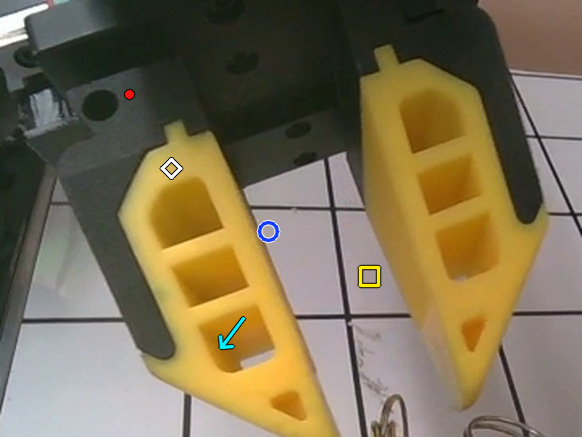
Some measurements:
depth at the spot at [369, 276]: 440 mm
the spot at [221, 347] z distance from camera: 118 mm
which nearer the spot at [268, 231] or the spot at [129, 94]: the spot at [129, 94]
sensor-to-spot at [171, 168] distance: 112 mm
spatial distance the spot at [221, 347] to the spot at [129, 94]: 47 mm
